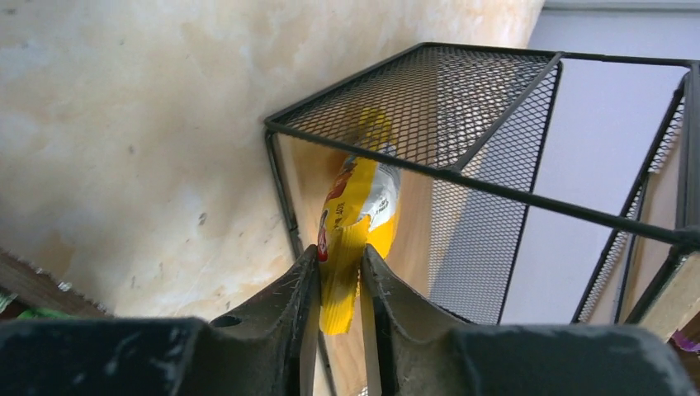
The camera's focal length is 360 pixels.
is it lined up with the yellow candy bag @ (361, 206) within 30 millimetres or not
Answer:
Yes.
In the direction the fingers point, how far is the yellow candy bag ahead of the jaws?
Answer:
8 millimetres.
